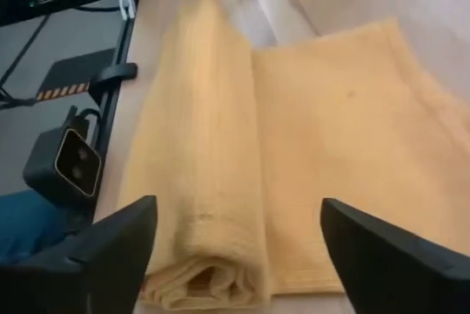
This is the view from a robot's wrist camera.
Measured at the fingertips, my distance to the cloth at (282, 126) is 139 mm.
